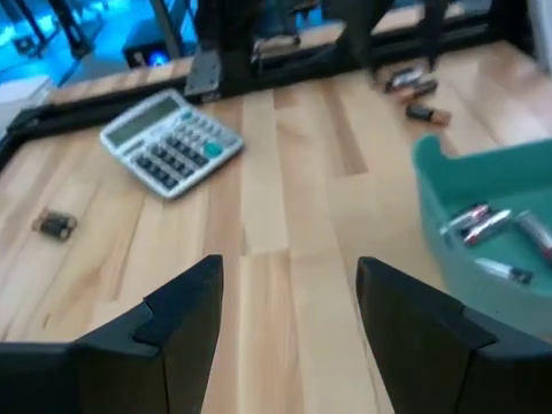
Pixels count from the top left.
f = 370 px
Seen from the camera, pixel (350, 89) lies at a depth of 509 millimetres.
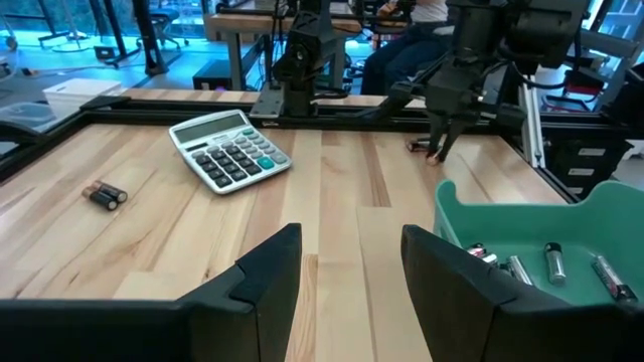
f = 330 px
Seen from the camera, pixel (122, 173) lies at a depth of 442 millimetres.
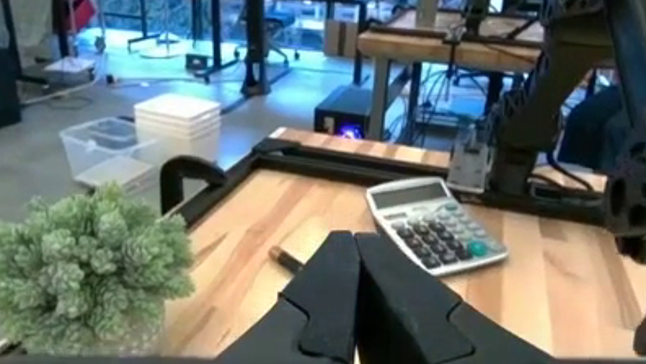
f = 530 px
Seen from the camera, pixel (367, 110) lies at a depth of 2434 millimetres.
